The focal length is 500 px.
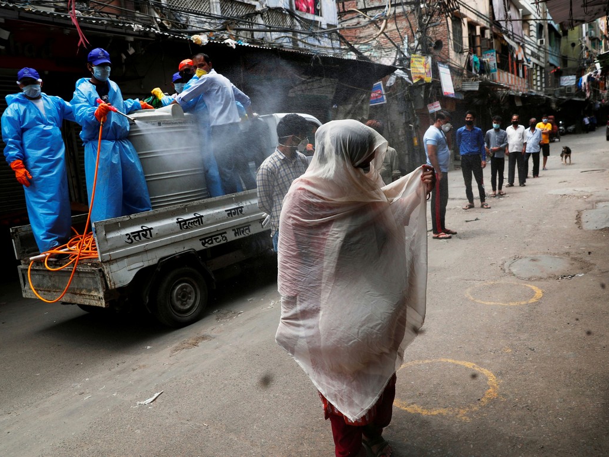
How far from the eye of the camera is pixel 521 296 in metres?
4.59

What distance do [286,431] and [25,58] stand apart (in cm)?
767

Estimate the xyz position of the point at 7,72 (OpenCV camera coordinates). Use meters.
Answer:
(-4.91, -2.58, 8.39)

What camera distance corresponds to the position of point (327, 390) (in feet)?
7.33

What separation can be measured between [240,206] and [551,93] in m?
41.0

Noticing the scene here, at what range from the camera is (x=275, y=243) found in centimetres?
458

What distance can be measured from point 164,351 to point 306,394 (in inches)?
66.7

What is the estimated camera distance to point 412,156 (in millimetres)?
18465

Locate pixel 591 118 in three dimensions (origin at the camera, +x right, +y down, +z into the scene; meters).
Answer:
(23.57, -9.00, 40.50)

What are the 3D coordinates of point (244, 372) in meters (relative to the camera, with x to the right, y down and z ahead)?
(-0.44, 1.06, 3.69)

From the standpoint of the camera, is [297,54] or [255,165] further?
[297,54]

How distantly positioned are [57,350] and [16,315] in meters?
1.92

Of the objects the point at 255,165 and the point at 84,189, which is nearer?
the point at 255,165

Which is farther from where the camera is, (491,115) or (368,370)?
(491,115)

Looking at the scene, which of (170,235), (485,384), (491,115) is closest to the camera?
(485,384)

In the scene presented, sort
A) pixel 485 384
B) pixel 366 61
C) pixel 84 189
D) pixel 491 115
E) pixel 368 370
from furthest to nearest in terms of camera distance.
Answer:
pixel 491 115
pixel 366 61
pixel 84 189
pixel 485 384
pixel 368 370

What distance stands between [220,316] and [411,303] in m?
3.09

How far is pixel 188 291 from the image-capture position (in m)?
5.10

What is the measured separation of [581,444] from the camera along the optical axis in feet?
7.78

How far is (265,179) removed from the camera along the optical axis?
4.38 metres

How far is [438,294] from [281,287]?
296 cm

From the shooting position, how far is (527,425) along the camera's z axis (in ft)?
8.45

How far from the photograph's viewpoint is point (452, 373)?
3.25m
